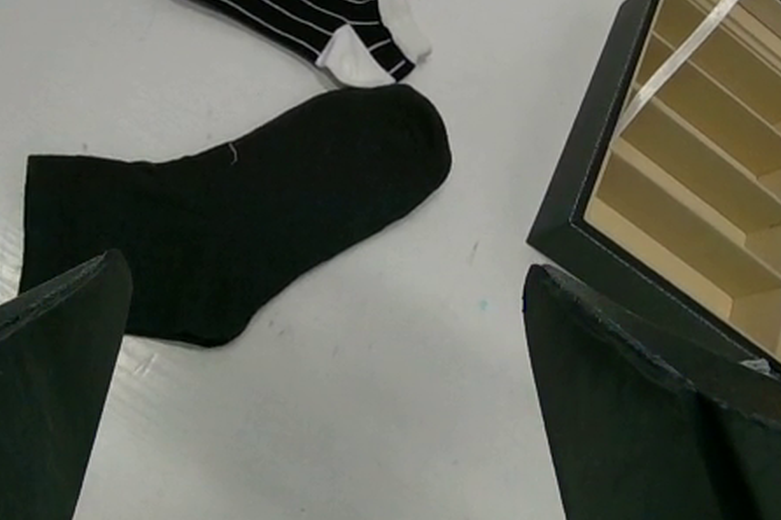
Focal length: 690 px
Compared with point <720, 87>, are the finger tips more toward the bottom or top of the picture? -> bottom
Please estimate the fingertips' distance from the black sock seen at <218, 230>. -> 22.0 cm
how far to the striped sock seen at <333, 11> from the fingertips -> 31.4 cm
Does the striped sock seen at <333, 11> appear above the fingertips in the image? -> yes
